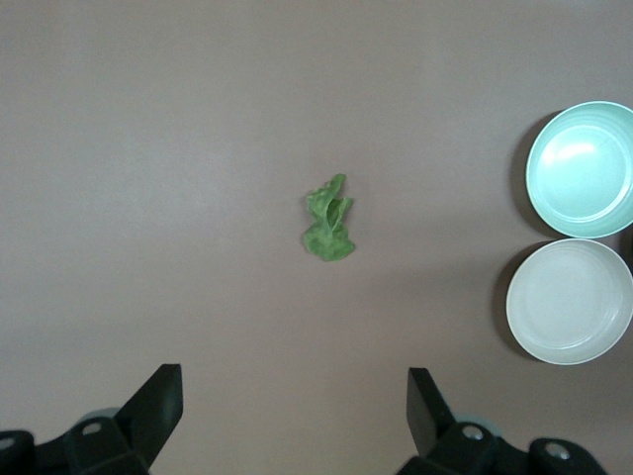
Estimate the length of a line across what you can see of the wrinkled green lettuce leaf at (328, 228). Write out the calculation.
Actual span ≈ 11.3 cm
Endpoints: (326, 185), (330, 261)
Span in the image = √((330 - 326)² + (261 - 185)²) = 76 px
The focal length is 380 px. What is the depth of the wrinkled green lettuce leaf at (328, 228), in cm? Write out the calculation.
Depth = focal length · actual span / span in the image = 380 · 11.3 / 76 = 56.5 cm
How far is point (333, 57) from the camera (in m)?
0.556
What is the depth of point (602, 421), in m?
0.625
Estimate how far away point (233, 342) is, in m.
0.601
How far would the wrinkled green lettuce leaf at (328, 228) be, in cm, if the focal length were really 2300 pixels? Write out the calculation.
Depth = focal length · actual span / span in the image = 2300 · 11.3 / 76 = 342.0 cm
